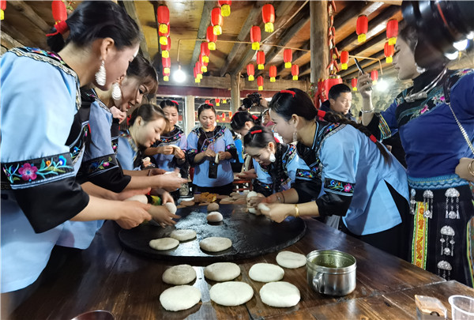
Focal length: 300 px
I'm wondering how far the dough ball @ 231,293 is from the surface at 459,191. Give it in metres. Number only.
0.826
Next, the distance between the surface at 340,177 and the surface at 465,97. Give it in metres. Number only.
0.461
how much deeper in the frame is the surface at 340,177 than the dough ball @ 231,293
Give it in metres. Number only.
0.328
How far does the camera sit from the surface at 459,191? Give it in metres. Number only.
1.005
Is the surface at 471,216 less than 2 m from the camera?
Yes
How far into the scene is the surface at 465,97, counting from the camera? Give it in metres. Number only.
0.968
